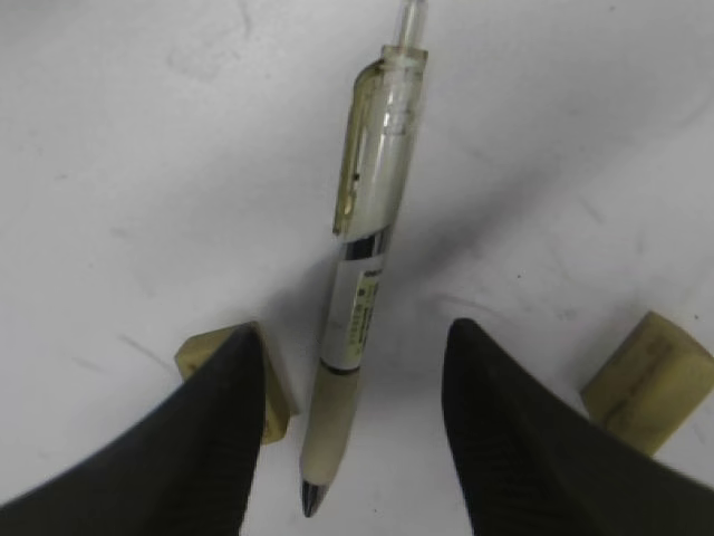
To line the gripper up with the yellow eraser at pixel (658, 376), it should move 7.4 cm right and 1.0 cm down.
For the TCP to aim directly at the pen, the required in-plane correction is 0.9 cm right and 5.4 cm up.
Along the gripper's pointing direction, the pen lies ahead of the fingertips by 3.3 cm.
